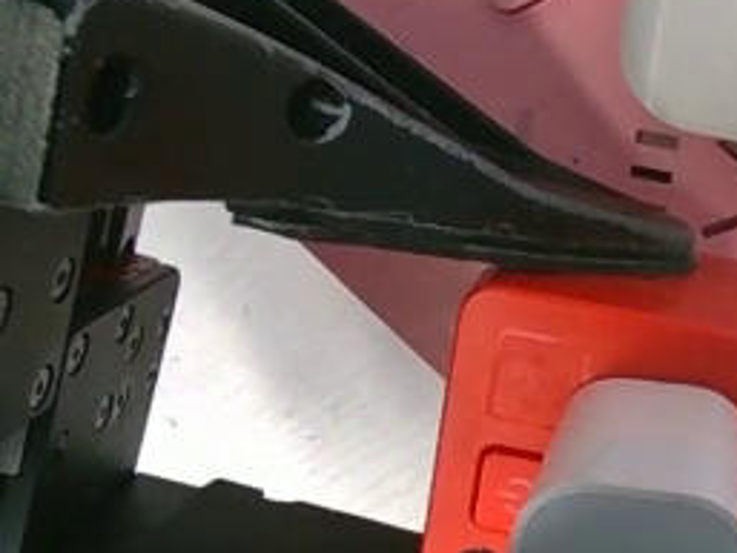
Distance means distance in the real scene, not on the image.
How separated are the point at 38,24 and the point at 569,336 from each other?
8.6 cm

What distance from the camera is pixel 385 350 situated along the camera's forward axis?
0.287 metres

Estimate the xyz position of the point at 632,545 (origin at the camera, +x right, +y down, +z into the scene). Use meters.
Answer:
(0.029, 0.030, 0.134)

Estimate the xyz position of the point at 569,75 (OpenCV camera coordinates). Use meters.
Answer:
(0.036, -0.035, 0.221)

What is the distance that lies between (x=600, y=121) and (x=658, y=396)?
0.068 m

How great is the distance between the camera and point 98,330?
186 millimetres

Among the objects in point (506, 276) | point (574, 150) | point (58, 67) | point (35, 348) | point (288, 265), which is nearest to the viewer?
point (58, 67)

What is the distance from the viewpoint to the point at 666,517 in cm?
13.3

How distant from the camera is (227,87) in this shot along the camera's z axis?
142mm

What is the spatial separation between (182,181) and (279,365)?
0.528ft

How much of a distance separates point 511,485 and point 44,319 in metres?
0.068

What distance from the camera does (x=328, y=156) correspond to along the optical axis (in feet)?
0.516

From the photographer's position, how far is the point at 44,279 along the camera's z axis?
0.164m

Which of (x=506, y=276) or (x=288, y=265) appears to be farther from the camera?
(x=288, y=265)

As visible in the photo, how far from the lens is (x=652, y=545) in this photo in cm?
13.3

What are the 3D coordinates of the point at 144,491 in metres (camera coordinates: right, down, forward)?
(-0.037, 0.037, 0.219)

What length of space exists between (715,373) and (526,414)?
0.029m

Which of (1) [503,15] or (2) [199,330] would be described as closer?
(1) [503,15]

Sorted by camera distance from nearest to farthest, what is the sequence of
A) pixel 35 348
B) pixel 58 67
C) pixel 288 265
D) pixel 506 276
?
pixel 58 67 → pixel 35 348 → pixel 506 276 → pixel 288 265

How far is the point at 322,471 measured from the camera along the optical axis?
11.81 inches

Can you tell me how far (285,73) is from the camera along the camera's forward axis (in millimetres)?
148

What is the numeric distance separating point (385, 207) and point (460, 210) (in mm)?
12
